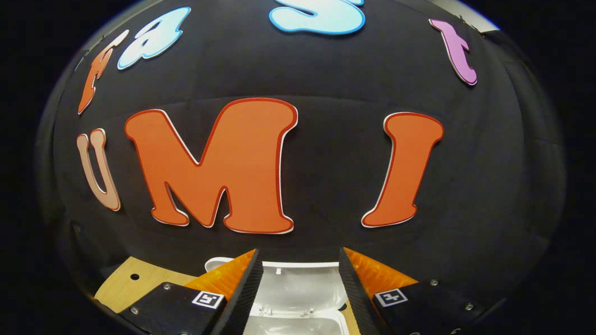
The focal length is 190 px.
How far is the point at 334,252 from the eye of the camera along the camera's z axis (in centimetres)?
38.7

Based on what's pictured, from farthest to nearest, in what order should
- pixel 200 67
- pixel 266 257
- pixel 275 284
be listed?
pixel 266 257 > pixel 200 67 > pixel 275 284

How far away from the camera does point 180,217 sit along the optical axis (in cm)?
31.4

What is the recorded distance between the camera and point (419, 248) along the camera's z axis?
42.0cm

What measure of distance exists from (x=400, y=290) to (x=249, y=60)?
0.342m

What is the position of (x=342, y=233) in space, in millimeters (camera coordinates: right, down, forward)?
(97, 164, 360)

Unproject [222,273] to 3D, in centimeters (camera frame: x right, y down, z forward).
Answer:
(-5.1, 8.0, 9.3)

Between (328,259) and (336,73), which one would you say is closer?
(336,73)

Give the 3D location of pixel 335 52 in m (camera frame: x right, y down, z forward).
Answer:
(0.062, -0.218, 0.237)

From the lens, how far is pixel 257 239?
1.148 feet

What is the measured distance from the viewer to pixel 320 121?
0.272 m

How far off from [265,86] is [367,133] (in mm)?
186

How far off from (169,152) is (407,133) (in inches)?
17.02

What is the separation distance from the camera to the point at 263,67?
23.9 centimetres

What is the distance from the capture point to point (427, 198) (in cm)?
34.7

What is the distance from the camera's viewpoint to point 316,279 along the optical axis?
0.158m

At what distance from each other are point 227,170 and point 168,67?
261 millimetres

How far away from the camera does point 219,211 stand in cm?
31.2

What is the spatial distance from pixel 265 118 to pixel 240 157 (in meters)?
0.080

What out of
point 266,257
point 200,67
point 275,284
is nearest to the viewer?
point 275,284

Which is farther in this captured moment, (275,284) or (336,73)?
(336,73)

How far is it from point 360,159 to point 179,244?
50.3 cm

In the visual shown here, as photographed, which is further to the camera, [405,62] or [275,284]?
[405,62]
